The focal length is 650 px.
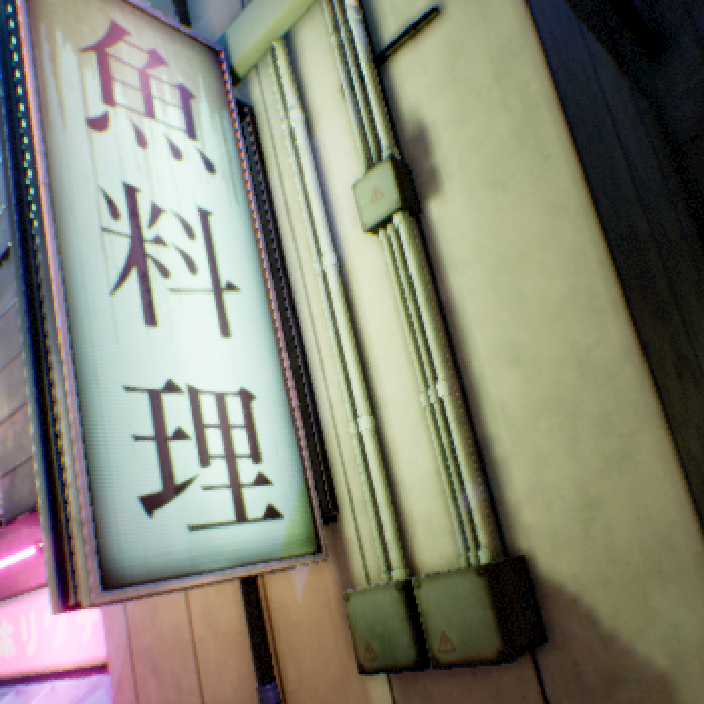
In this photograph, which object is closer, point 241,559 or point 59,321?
point 59,321

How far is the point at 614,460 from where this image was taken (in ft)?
9.18

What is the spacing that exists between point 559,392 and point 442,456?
685mm

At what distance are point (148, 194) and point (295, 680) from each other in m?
3.04

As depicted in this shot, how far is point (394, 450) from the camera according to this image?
3.61 m

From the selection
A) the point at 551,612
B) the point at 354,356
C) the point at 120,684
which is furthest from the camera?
the point at 120,684

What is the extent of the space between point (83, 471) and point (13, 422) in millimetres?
3933

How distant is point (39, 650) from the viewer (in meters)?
7.22

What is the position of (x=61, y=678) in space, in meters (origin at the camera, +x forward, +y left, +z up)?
(7.07, 3.36, -3.79)

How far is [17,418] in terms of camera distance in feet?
19.5

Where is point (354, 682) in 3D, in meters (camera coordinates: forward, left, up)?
(3.60, -0.01, -1.96)

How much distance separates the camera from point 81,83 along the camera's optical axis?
3.54 m

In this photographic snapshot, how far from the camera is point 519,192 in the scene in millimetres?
3282

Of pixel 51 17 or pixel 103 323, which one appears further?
pixel 51 17

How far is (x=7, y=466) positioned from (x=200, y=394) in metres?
3.81

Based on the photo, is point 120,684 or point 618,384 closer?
point 618,384

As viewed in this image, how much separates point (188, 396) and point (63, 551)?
3.03ft

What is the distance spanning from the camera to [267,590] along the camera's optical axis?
417 centimetres

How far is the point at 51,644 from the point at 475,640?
6.22m

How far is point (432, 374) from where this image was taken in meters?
3.43

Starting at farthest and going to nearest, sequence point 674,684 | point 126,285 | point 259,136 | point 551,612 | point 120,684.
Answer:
1. point 120,684
2. point 259,136
3. point 126,285
4. point 551,612
5. point 674,684

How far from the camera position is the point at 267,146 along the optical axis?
4627 millimetres

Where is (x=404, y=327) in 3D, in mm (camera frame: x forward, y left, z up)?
(3658, -295, 114)
